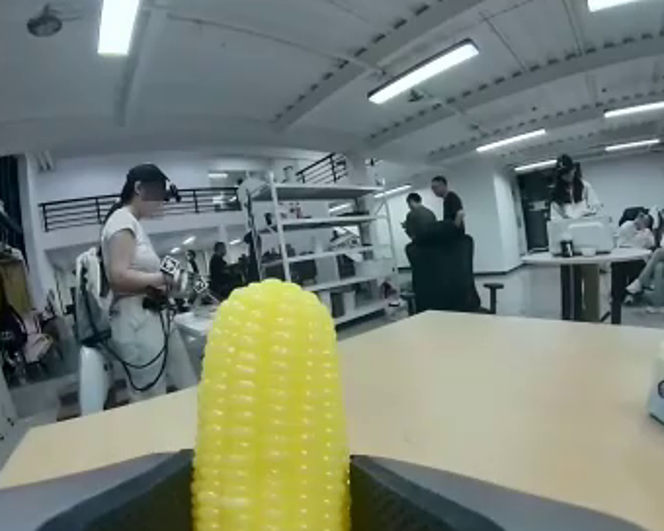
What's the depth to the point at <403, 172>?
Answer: It's roughly 565.2 cm from the lens.
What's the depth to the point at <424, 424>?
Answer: It's roughly 30.6 cm from the lens.
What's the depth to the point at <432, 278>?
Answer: It's roughly 221.4 cm from the lens.
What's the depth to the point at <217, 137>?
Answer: It's roughly 329.6 cm from the lens.
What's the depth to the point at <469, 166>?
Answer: It's roughly 563.2 cm from the lens.
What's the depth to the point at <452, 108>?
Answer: It's roughly 385.0 cm from the lens.
